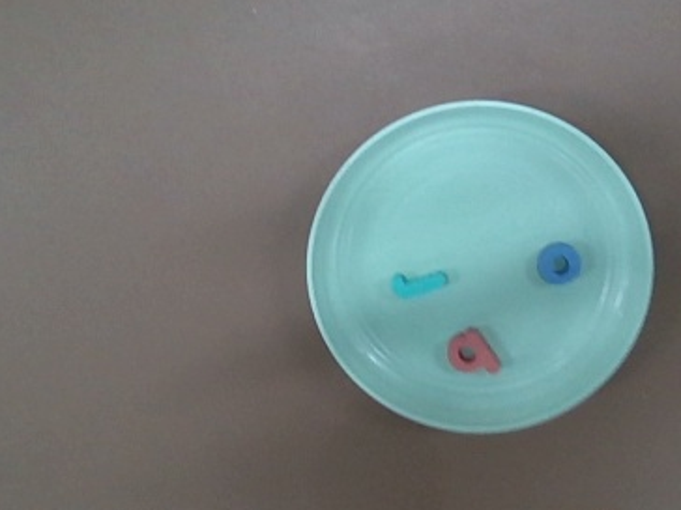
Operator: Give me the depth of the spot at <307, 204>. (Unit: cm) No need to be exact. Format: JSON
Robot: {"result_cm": 44}
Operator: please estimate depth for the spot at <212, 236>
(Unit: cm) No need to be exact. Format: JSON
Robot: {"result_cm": 45}
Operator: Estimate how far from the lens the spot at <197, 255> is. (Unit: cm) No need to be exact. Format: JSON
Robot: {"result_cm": 46}
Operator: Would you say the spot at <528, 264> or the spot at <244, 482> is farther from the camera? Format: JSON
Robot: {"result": "spot at <244, 482>"}
